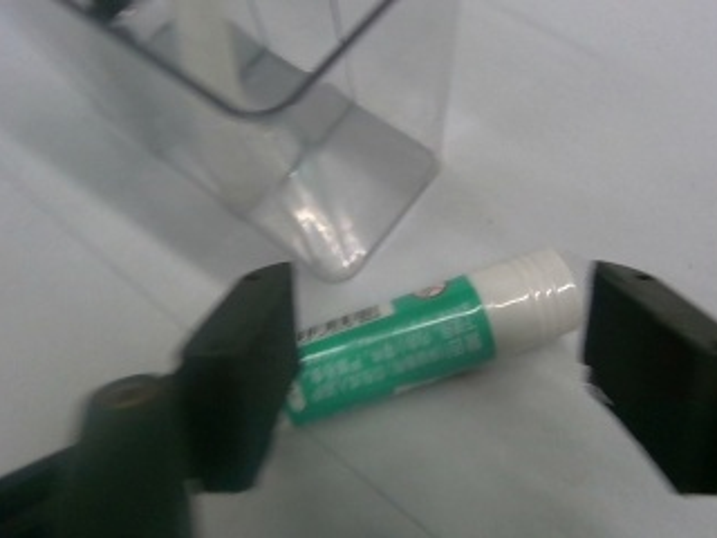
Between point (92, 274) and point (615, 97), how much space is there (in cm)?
19.1

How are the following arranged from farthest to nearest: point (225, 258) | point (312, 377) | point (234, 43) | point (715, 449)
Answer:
point (234, 43)
point (225, 258)
point (312, 377)
point (715, 449)

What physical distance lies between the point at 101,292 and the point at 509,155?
143 mm

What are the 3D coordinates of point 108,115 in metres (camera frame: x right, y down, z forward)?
(-0.093, -0.057, 0.189)

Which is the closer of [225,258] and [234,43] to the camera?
[225,258]

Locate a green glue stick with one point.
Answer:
(429,337)

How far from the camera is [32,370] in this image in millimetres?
158

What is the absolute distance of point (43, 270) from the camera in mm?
169

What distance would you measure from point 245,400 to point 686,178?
16.1cm

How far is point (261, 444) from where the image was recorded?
0.077 meters

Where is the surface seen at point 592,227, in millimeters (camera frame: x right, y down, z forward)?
(77, -14, 154)

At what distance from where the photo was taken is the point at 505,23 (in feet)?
0.606

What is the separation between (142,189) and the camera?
0.577ft

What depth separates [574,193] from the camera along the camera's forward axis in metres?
0.158

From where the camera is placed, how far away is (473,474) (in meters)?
0.133

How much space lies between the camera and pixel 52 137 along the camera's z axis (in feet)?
0.615

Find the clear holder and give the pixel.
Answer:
(373,169)

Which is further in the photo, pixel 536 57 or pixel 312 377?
pixel 536 57

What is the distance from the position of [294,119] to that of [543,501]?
0.387 feet
